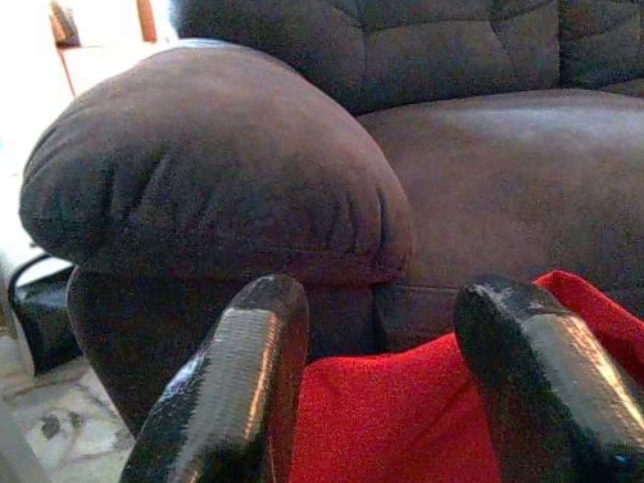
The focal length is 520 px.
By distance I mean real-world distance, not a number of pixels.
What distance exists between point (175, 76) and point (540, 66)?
2.434 feet

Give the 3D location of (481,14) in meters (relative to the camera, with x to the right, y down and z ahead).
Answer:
(0.274, -0.388, 0.885)

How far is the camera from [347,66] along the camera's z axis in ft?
2.790

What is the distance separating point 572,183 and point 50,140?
1.510 ft

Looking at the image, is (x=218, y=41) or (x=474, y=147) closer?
(x=474, y=147)

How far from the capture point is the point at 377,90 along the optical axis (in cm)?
86.4

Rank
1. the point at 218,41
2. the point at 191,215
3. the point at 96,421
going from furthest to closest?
the point at 96,421 > the point at 218,41 > the point at 191,215

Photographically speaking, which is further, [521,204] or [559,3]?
[559,3]

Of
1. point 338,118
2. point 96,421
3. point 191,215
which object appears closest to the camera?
point 191,215

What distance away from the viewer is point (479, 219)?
1.578ft

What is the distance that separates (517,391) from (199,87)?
353mm

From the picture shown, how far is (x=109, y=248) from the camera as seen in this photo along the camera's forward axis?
341 millimetres

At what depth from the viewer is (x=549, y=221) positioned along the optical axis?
1.559 feet

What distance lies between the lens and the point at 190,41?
758mm

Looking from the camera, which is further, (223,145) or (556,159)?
(556,159)

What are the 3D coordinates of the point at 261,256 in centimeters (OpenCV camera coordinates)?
(-4.1, 1.1, 35.3)

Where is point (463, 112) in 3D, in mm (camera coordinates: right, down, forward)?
(204, -185, 740)

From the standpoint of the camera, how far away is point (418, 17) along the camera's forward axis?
0.863 meters

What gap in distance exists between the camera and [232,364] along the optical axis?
6.5 cm

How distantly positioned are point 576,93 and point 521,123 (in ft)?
0.817

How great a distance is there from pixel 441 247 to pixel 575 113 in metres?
0.352

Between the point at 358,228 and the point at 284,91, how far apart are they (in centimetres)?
13.6

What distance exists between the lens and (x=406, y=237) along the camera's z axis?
15.78 inches
